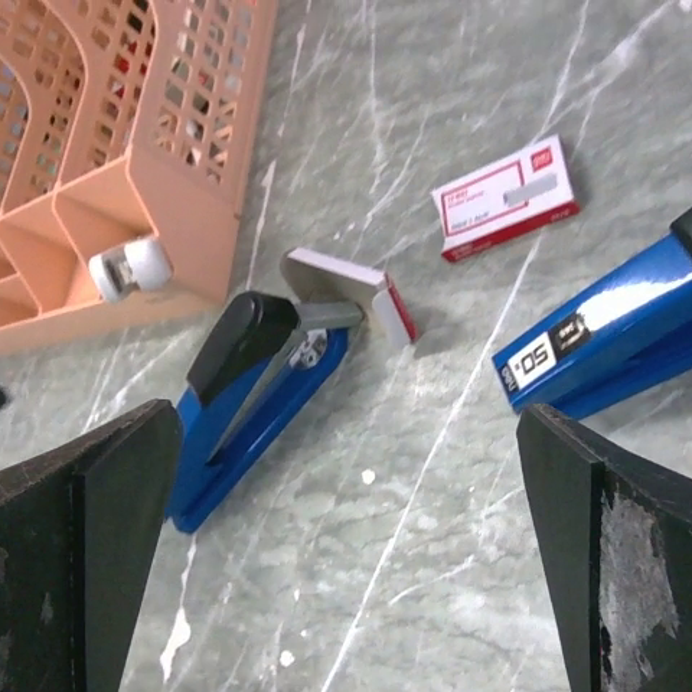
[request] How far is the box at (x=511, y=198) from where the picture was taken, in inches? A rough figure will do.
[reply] 12 in.
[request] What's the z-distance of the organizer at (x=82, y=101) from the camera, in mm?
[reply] 433 mm.
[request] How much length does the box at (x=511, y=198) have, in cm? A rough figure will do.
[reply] 6 cm.
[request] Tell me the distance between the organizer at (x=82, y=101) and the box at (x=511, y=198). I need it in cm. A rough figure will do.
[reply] 32 cm.
